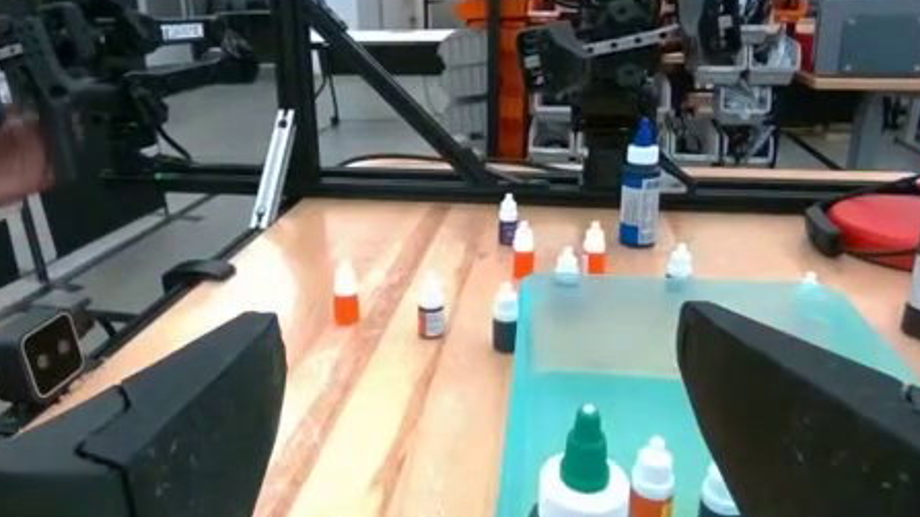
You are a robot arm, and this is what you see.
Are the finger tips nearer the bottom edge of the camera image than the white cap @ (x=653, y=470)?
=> No.
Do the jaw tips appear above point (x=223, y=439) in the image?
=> Yes.
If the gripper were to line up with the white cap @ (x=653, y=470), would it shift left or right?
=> Right, no doubt.
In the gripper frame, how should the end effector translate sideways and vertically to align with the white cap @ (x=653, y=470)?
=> It's 0.092 metres to the right and 0.151 metres down in the gripper's frame.
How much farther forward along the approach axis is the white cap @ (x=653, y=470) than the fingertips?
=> Estimated 0.137 metres.
